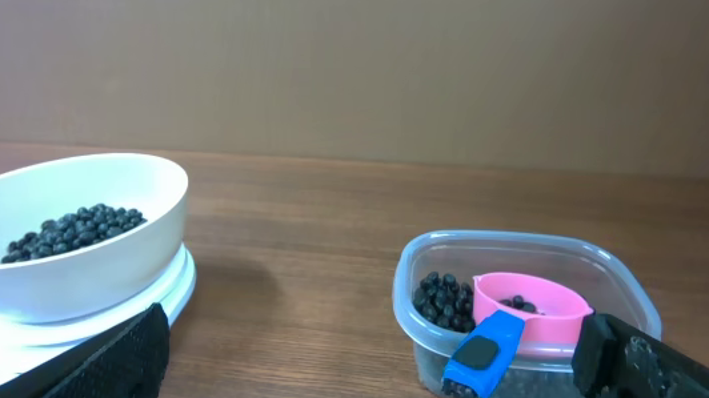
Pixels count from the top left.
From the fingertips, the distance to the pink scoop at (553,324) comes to 19.7 cm.
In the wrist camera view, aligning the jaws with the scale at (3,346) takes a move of 25.4 cm to the left and 15.3 cm down.
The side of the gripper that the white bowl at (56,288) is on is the left.
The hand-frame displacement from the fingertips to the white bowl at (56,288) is 19.8 cm to the left, 10.0 cm down and 13.5 cm forward.
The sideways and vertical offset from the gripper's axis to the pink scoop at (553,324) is 10.2 cm to the right and 11.4 cm down.
